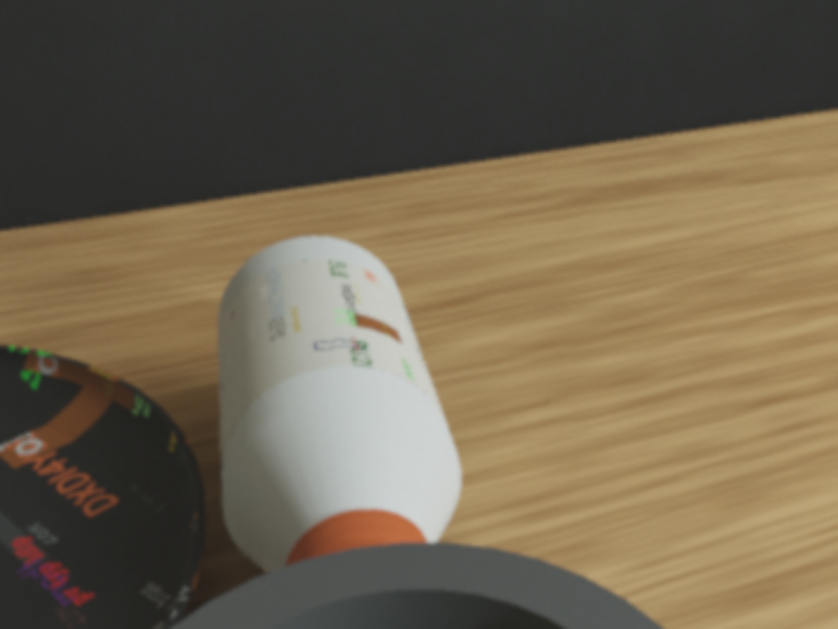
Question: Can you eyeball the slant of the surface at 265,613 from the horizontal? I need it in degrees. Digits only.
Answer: 1

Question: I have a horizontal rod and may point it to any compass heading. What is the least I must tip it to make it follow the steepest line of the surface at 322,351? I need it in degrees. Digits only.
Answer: 2

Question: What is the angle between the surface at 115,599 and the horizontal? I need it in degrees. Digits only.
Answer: 0

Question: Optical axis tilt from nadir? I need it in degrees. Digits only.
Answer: 61

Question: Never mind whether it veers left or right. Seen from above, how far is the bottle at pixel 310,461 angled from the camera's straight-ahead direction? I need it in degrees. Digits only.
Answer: 9

